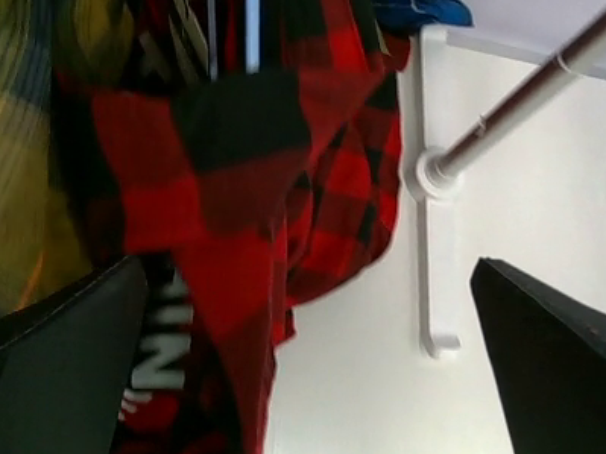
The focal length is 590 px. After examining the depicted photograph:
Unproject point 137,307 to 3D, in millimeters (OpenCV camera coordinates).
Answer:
(-40, 19, 144)

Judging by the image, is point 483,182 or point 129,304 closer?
point 129,304

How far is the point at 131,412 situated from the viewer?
346 millimetres

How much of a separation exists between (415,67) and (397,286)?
0.248 meters

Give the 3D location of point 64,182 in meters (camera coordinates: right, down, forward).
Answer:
(-0.083, -0.015, 0.206)

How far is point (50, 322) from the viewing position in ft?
0.329

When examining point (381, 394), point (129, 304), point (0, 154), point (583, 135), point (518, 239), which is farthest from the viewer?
point (583, 135)

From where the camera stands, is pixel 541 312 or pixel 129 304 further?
pixel 129 304

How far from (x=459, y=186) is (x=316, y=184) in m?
0.158

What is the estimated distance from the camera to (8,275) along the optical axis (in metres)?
0.172

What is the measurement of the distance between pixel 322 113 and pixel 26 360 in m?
0.116

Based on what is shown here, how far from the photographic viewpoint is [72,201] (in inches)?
8.22

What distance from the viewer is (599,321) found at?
0.099 meters

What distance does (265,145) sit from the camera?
0.173 metres

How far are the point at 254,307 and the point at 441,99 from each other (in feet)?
1.695

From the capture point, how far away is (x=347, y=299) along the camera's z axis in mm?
574

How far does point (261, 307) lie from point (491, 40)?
634 mm

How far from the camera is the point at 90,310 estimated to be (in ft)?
0.376

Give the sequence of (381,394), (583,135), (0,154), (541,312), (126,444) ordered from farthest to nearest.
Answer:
(583,135), (381,394), (126,444), (0,154), (541,312)

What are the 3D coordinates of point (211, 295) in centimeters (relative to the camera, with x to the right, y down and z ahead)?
(-2.7, 2.0, 18.1)

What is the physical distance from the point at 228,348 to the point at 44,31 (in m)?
0.108

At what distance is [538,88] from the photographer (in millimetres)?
413

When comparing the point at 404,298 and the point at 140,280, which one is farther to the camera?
the point at 404,298
